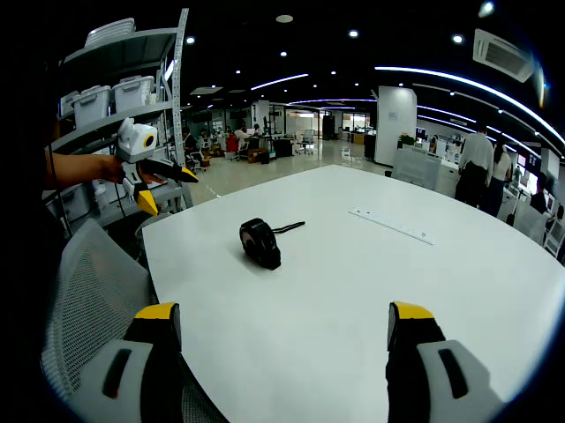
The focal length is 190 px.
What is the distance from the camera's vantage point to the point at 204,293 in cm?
30.5

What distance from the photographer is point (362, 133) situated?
5.535 m

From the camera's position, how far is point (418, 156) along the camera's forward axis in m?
1.299

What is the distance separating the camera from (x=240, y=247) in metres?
0.436

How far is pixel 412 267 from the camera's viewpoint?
34.4cm

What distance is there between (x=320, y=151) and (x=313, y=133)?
0.755 meters

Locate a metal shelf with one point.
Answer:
[179,79]

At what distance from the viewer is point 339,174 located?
1.001m

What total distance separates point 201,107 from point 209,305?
7.020m

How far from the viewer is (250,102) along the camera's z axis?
5817 millimetres

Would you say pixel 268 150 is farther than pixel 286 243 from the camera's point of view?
Yes

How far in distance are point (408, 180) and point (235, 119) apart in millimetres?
6212

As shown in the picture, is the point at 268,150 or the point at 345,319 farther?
the point at 268,150

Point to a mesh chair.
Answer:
(84,291)

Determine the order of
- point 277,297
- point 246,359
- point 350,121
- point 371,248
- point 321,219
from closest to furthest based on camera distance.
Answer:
point 246,359 < point 277,297 < point 371,248 < point 321,219 < point 350,121

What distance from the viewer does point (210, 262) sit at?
386 millimetres

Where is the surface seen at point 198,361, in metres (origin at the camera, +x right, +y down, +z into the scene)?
(-0.125, 0.203, 0.187)

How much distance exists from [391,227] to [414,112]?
5579mm

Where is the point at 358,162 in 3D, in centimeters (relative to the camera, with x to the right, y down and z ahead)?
(204.7, -159.7, 482.2)
